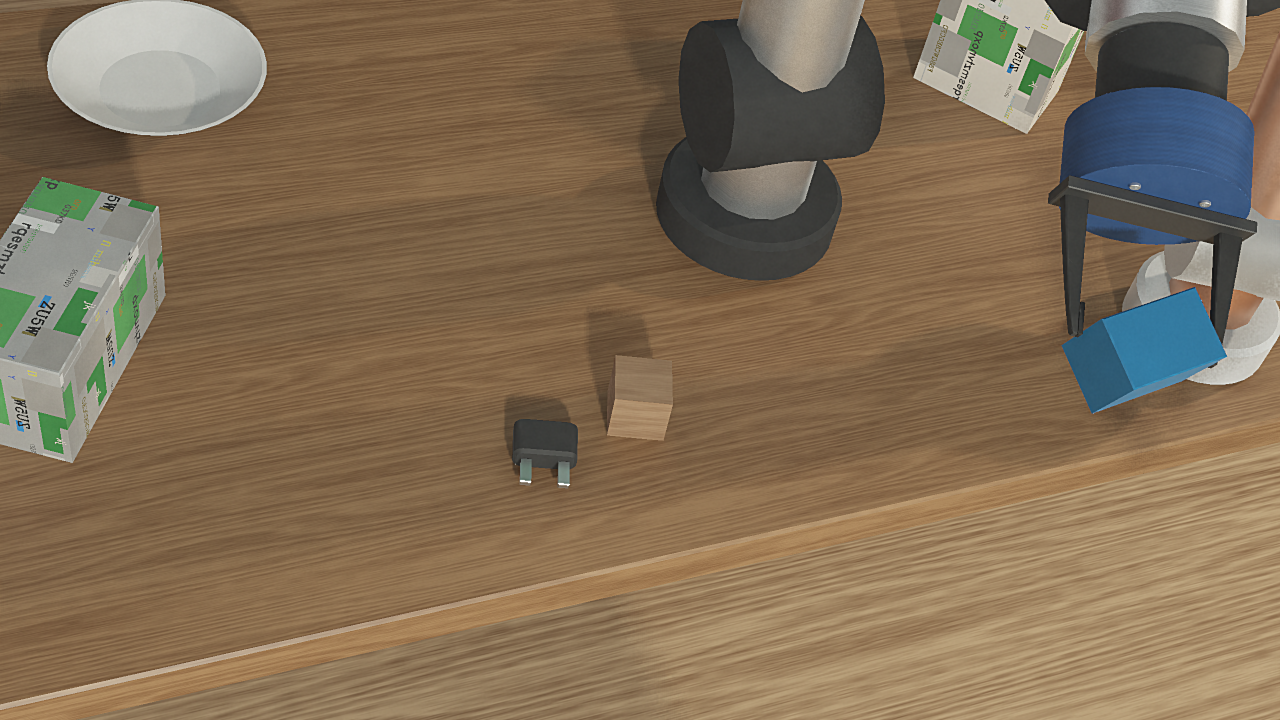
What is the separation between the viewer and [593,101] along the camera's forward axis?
1.227 meters

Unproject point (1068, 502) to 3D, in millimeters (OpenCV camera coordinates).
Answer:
(463, 154, 1854)

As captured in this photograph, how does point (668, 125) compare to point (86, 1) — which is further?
point (86, 1)

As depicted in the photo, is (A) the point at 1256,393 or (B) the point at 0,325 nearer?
(B) the point at 0,325

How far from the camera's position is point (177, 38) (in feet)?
3.900

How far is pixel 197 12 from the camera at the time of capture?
1.190 meters

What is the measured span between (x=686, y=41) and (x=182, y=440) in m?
0.397

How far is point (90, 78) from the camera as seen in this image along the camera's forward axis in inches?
45.31

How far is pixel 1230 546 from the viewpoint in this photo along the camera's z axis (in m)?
1.848

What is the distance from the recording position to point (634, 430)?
102.3cm

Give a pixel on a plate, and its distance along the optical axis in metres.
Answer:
[157, 67], 1.173 metres

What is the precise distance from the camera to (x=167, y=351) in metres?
1.017

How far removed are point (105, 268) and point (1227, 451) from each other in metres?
0.715

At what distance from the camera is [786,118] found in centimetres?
104.3

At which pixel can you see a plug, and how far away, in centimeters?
[545, 448], 99.2 centimeters

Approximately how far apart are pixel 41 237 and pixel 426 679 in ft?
2.439

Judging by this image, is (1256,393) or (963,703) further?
(963,703)

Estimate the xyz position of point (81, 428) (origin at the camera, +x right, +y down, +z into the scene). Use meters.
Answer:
(-0.311, 0.038, 0.954)

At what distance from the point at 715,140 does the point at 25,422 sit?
0.437 metres
